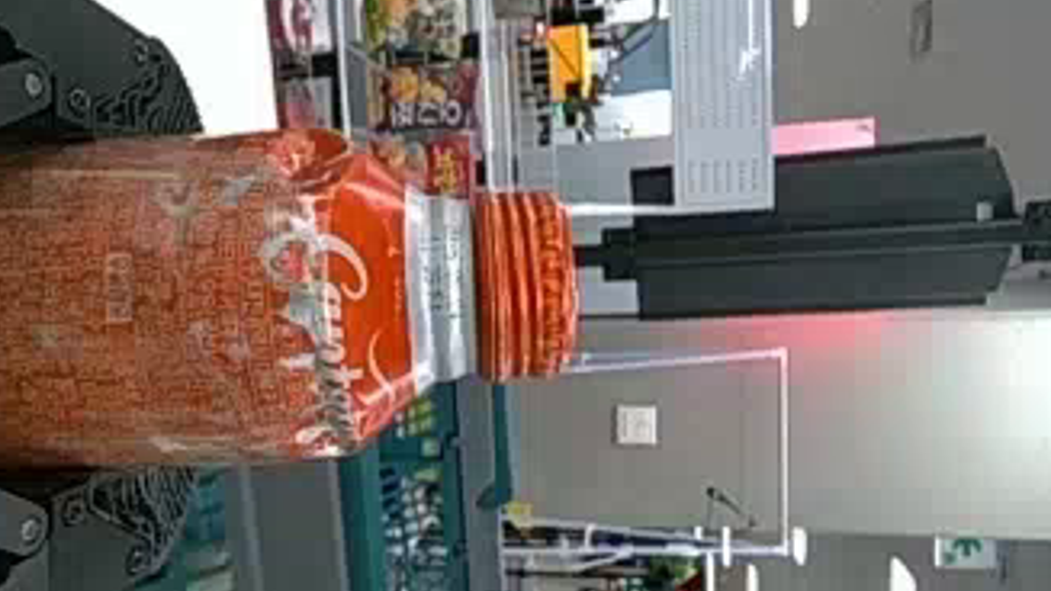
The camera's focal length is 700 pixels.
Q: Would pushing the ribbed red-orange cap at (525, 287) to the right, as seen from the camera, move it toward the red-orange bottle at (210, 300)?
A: No
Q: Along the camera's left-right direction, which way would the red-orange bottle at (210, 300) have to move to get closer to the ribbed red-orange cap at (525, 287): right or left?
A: Right
